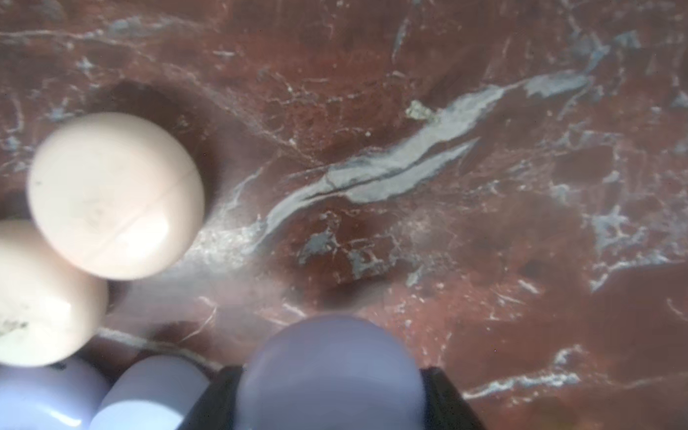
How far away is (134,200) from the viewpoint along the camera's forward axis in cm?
9.3

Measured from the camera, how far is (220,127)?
0.107 metres

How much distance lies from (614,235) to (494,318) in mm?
53

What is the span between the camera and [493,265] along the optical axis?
134mm

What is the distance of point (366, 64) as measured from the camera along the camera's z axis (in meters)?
0.104

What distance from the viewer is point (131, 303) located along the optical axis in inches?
5.08

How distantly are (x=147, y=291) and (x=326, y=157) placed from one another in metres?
0.085

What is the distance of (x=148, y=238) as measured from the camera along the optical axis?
0.098 meters

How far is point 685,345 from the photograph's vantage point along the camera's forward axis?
155 mm

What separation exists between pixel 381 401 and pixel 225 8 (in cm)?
10.9

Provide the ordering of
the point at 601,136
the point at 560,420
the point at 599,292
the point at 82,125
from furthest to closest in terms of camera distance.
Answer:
the point at 560,420 > the point at 599,292 > the point at 601,136 > the point at 82,125

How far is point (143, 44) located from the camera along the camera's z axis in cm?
9.6

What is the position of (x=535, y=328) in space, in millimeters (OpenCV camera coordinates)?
(79, 43, 146)

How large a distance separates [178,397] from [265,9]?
128mm

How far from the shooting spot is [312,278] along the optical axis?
0.130 m

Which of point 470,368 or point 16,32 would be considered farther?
point 470,368

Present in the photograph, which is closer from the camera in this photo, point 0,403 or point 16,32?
point 16,32

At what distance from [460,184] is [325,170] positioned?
48 mm

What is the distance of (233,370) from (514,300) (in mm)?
110

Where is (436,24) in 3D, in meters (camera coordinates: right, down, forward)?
(0.028, -0.055, 0.101)

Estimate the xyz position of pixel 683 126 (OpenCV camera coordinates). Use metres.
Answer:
(0.116, -0.029, 0.119)

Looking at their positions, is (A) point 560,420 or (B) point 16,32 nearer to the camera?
(B) point 16,32

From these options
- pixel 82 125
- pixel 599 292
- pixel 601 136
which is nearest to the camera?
pixel 82 125
